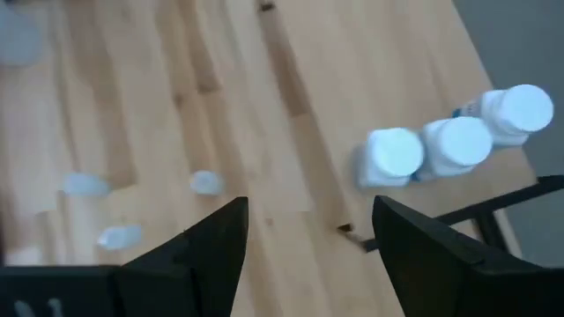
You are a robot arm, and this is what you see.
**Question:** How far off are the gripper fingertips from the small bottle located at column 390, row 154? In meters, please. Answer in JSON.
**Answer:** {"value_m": 0.137}

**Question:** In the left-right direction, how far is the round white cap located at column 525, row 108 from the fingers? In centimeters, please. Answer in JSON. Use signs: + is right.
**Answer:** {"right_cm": 18.1}

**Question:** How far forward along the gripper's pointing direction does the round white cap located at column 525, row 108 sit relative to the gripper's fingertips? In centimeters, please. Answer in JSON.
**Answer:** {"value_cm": 13.1}

